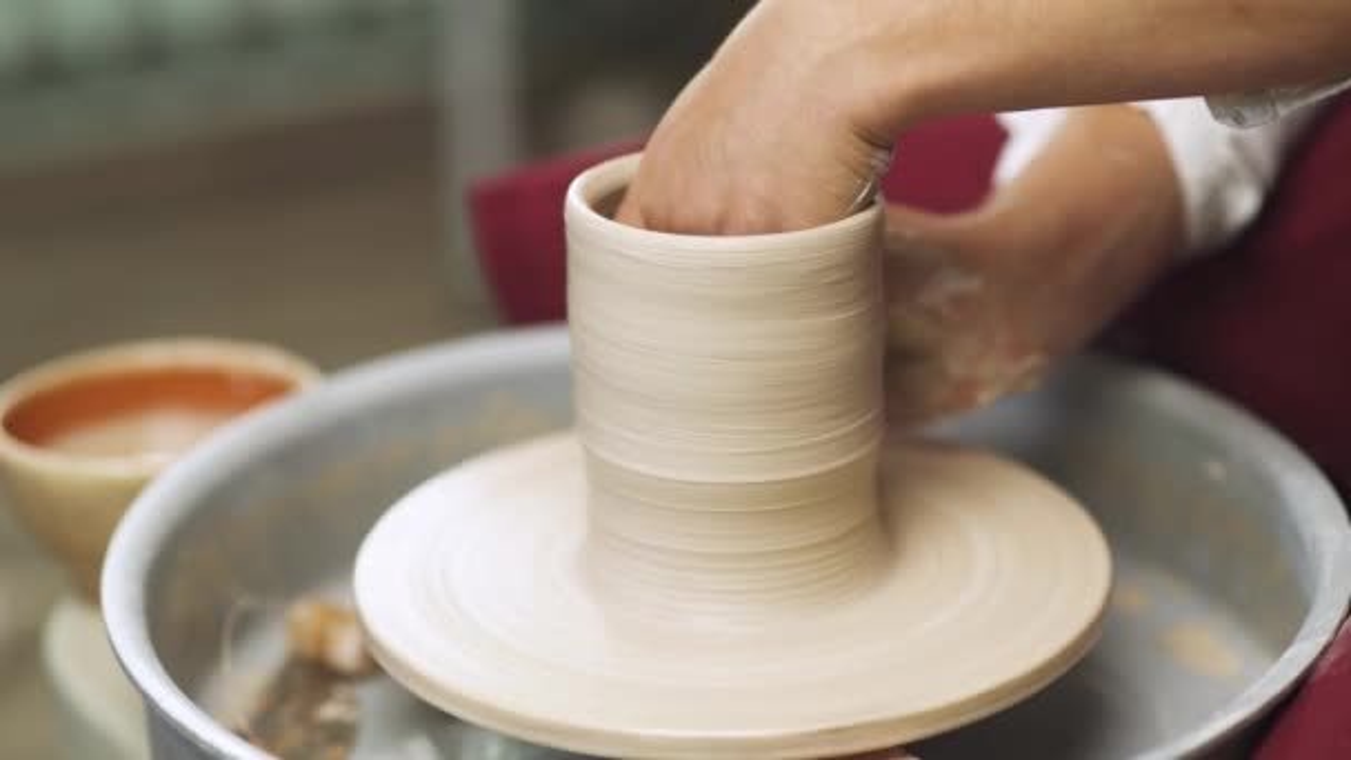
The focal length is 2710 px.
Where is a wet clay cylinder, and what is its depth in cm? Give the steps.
Position in the image: (727, 410)
Endpoints: (625, 165), (754, 614)
Size in the image = √((754 − 625)² + (614 − 165)²) = 467 px
True size ≈ 14.5 cm
Depth = focal length × true size ÷ size in the image = 2710 × 14.5 ÷ 467 = 84.1 cm
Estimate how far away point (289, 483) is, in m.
0.991
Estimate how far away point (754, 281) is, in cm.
81.5
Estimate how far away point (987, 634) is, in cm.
85.0
